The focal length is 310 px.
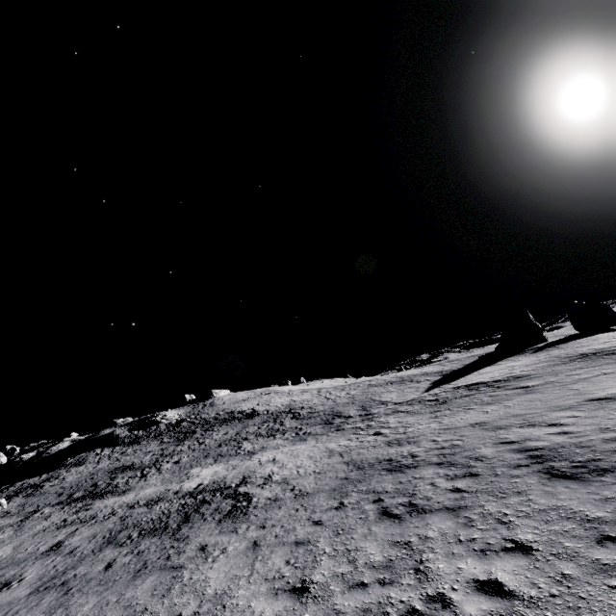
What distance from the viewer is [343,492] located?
1142 cm

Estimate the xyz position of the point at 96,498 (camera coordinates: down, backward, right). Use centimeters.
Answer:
(1640, -2658, -1823)

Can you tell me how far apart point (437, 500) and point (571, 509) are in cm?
303

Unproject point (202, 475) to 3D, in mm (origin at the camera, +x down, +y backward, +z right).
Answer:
(12806, -23484, -8036)

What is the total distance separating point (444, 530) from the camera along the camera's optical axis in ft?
21.5

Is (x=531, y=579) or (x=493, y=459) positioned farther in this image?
(x=493, y=459)

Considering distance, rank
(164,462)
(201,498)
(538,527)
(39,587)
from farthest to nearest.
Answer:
(164,462) > (201,498) > (39,587) > (538,527)

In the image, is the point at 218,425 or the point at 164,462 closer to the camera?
the point at 164,462

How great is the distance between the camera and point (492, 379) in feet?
89.8

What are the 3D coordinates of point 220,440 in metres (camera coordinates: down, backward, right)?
(15.32, -35.66, -10.08)

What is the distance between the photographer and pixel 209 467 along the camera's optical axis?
86.1 ft

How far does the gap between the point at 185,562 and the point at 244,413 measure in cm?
4301

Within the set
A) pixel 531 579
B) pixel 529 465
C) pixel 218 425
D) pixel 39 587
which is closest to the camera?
pixel 531 579

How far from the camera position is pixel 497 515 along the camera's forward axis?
21.2ft

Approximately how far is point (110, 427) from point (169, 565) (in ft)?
224

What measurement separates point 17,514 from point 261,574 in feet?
115

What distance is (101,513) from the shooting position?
20641 mm

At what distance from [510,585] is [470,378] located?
3227 centimetres

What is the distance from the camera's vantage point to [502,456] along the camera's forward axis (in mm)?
9773

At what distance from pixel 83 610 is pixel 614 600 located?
38.7 feet

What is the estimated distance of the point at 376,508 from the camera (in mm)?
8898

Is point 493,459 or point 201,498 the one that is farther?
point 201,498

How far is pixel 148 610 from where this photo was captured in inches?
284
